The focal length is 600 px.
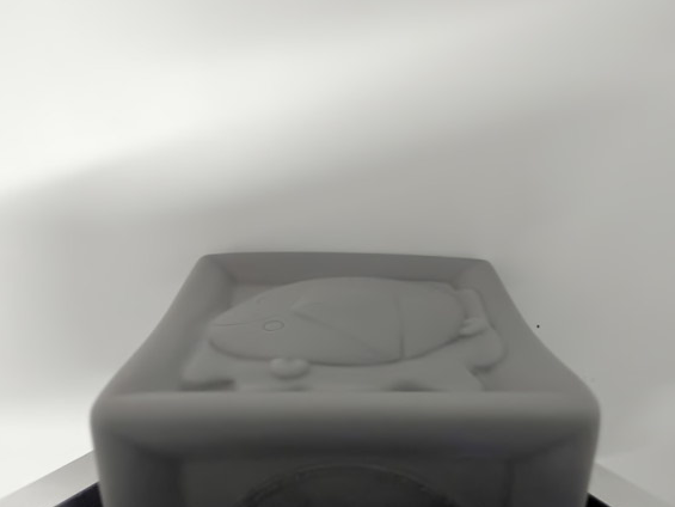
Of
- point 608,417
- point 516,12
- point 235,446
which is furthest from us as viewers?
point 608,417

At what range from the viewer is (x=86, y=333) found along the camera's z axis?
119 millimetres

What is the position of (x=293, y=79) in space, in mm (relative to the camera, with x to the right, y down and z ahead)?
(-8, -30, 104)

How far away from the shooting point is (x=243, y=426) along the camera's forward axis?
2.72 inches

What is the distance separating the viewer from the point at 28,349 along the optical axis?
0.121 metres

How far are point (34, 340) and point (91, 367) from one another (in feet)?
0.039

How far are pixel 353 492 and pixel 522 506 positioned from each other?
0.021 m

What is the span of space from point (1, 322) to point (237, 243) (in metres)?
0.049

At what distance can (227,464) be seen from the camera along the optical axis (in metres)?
0.070

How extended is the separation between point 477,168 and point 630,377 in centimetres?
5.3

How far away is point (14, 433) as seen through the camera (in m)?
0.126

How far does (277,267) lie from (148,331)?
0.029 meters

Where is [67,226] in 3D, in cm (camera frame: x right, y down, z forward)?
(-5.0, -0.5, 11.3)

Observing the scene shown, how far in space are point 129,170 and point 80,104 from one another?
0.013m

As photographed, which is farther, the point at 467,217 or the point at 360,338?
the point at 467,217

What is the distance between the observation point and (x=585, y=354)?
0.118m

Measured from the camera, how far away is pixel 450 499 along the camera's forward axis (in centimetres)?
7.2

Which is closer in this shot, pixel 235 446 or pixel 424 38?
pixel 235 446

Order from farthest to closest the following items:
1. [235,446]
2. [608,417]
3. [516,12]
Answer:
[608,417], [516,12], [235,446]

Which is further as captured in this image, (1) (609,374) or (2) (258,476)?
(1) (609,374)

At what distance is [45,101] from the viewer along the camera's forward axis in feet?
0.349

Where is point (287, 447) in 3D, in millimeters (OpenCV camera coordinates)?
(-6, 22, 70)

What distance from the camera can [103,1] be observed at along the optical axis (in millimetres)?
101
